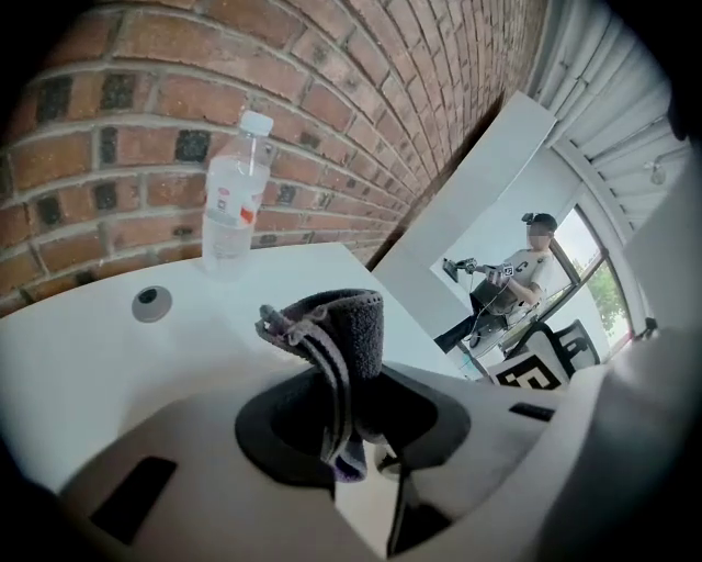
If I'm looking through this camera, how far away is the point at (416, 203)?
34.1 in
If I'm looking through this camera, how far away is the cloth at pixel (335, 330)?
3.0 in
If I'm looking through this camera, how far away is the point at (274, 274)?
11.6 in
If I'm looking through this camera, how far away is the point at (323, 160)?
11.2 in
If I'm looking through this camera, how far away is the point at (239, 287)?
9.4 in
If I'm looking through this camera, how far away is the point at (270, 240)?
14.0 in
